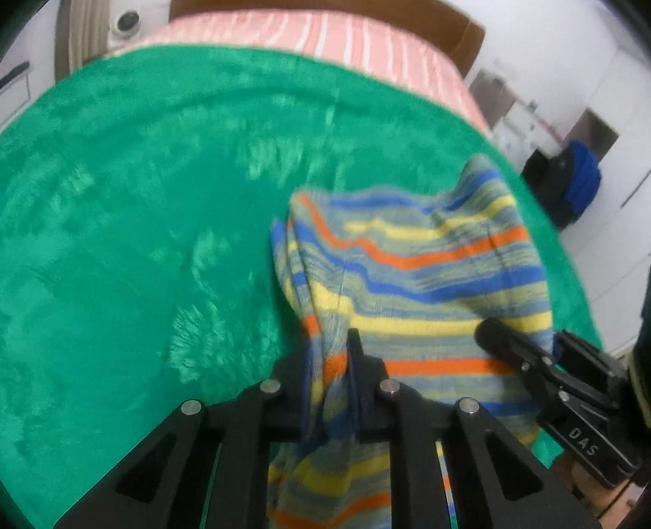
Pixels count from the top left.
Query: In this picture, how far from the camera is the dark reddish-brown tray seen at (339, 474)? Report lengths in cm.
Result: dark reddish-brown tray not visible
Query: At which pixel can you see a green blanket, and how far away, in cm?
Result: (140, 202), 18.3 cm
